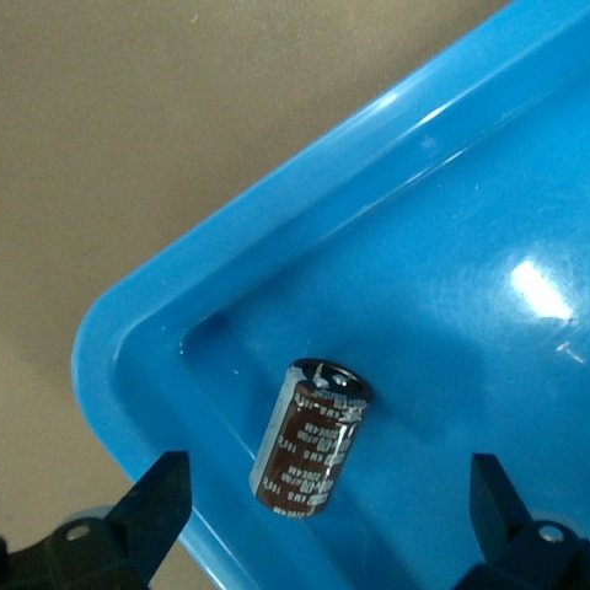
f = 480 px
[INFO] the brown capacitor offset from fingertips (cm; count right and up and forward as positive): -0.5, 2.0, -1.4
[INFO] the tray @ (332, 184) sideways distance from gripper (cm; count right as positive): 0.3
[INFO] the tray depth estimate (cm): 13.2
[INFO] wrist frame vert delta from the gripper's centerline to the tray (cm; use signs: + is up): 9.7
